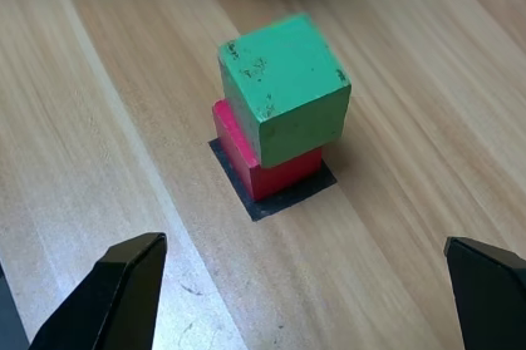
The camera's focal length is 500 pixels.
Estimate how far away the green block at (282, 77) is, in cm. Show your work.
Real size ≈ 5.3 cm
Edge pixels: (261, 30), (313, 147)
Apparent size = √((313 - 261)² + (147 - 30)²) = 128 px
Depth = focal length × real size / apparent size = 500 × 5.3 / 128 = 20.7 cm
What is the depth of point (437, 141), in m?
0.26
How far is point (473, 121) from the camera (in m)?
0.27
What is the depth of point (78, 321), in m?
0.09
